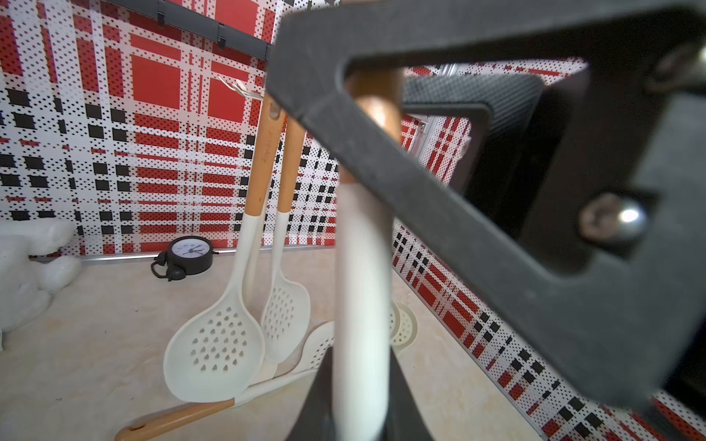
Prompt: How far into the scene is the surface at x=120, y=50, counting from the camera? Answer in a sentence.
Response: The depth of the surface at x=120, y=50 is 40.5 cm.

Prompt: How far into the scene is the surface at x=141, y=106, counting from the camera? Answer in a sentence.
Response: The depth of the surface at x=141, y=106 is 45.4 cm.

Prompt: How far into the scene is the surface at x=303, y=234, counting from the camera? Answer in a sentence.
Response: The depth of the surface at x=303, y=234 is 80.7 cm.

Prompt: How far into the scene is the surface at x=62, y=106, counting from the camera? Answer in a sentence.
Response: The depth of the surface at x=62, y=106 is 40.5 cm.

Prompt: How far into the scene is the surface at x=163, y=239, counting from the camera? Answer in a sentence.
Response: The depth of the surface at x=163, y=239 is 60.2 cm.

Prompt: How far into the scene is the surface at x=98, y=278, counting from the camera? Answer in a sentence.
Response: The depth of the surface at x=98, y=278 is 46.6 cm.

